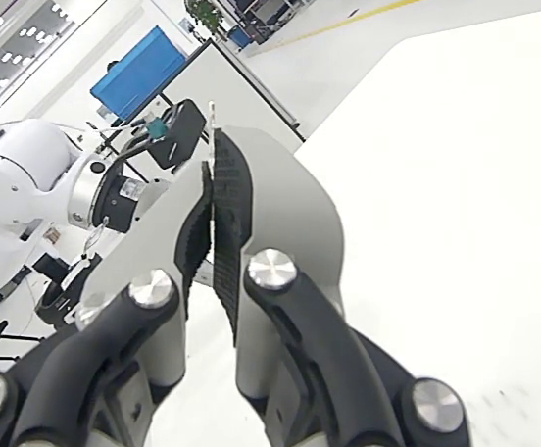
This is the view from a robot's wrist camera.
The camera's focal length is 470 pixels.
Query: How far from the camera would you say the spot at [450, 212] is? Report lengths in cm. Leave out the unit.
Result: 39.4
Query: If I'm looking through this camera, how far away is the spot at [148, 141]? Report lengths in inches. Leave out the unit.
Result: 15.5
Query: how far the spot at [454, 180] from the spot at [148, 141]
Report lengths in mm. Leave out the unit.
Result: 259
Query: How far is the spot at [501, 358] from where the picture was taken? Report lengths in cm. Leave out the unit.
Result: 28.0
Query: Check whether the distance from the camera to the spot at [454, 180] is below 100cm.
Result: yes
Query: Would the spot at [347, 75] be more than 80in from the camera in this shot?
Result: yes
